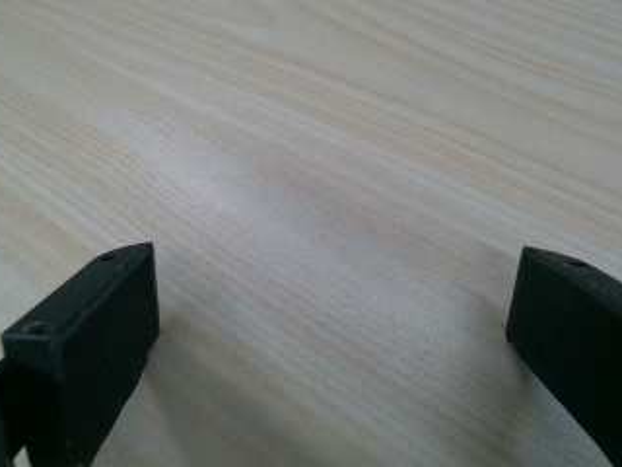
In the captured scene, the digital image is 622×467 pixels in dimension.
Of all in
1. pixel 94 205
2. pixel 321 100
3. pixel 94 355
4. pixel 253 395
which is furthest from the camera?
pixel 321 100

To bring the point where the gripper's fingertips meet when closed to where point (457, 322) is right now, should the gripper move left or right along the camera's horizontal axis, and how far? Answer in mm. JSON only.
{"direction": "right", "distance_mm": 33}

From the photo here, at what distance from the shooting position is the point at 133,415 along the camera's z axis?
0.09 m

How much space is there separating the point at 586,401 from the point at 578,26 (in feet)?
0.48

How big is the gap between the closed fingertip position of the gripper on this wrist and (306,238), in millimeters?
9

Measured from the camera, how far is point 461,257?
11.5 centimetres

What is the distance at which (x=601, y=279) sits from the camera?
7.6 cm

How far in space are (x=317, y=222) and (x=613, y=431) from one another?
0.248 feet

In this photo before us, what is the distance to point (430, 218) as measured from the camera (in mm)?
120

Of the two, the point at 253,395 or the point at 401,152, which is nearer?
the point at 253,395

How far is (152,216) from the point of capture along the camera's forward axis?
116 mm

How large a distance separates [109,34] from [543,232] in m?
0.16

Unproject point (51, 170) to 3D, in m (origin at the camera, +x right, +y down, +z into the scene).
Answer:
(-0.078, -0.019, 0.122)

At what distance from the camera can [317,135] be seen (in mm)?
132

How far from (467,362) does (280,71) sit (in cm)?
10.8

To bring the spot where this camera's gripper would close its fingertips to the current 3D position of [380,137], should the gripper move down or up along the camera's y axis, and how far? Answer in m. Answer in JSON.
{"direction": "up", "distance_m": 0.039}

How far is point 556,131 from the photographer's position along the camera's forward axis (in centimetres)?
13.7

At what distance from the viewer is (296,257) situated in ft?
0.37

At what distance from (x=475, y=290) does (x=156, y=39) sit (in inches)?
5.34

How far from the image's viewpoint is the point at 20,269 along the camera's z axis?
4.22 inches

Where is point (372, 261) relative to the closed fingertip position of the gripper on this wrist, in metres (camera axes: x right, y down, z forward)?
(0.013, -0.001, 0.000)

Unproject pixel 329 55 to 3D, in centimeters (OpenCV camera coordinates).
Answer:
(0.6, -6.3, 14.9)

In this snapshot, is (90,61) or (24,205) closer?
(24,205)

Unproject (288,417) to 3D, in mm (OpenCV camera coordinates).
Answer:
(-5, 41, 94)

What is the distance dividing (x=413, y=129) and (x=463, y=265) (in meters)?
0.05

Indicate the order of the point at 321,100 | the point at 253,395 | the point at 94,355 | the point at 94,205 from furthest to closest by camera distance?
1. the point at 321,100
2. the point at 94,205
3. the point at 253,395
4. the point at 94,355
